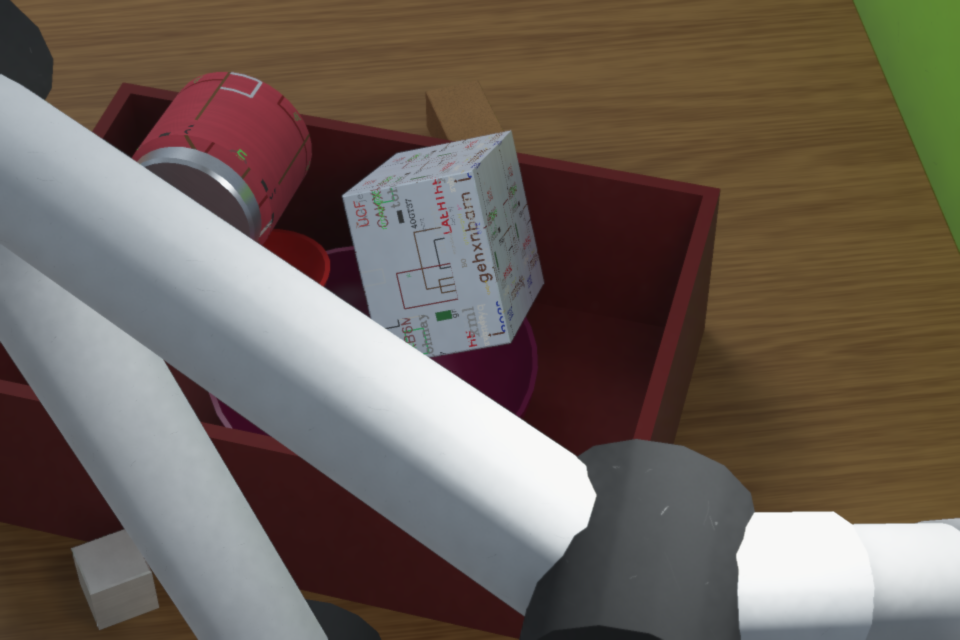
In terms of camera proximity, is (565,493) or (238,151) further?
(238,151)

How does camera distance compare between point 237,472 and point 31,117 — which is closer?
point 31,117

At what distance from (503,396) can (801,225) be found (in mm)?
268

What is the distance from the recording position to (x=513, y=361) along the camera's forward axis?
1.18m

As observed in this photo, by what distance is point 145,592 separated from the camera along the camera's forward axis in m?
1.08

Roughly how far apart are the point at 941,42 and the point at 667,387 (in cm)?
54.3

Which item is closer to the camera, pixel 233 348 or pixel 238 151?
pixel 233 348

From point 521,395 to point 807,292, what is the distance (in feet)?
0.75

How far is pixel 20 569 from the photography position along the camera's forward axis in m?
1.11

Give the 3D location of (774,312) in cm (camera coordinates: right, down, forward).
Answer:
(18.9, -0.5, 125.3)

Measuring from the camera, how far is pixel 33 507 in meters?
1.12

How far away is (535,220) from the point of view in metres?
1.20

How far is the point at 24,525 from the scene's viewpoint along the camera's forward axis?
113.4 centimetres

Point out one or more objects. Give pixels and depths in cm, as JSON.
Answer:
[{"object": "box", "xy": [447, 245], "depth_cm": 102.5}]

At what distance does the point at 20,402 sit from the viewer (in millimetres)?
1048

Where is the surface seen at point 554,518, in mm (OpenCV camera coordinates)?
(23, 60, 592)

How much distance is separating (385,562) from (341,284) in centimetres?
22.1

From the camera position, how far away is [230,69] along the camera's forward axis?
1.43m
